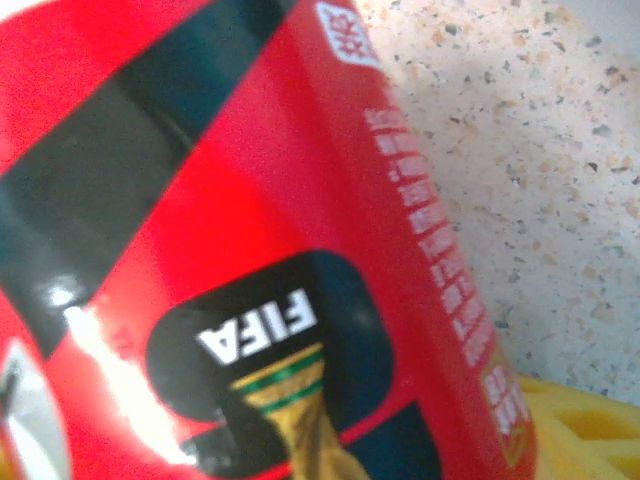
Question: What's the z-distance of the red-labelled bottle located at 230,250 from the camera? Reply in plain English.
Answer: Maybe 0.039 meters.

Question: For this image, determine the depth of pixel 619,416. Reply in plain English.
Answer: The camera is 0.067 meters from pixel 619,416.

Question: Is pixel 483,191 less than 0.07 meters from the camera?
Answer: no

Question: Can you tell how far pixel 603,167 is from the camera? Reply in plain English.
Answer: 0.089 meters from the camera.

